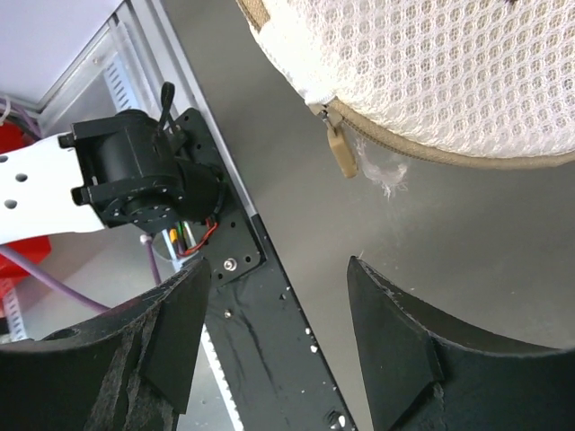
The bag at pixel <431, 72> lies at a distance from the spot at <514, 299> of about 23.9 cm.
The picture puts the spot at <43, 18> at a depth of 45.6 cm.
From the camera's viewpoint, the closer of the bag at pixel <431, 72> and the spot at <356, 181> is the bag at pixel <431, 72>.
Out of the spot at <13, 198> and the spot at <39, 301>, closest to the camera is the spot at <13, 198>.
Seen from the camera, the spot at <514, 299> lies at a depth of 26.0 cm.
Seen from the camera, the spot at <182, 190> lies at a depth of 28.6 cm.
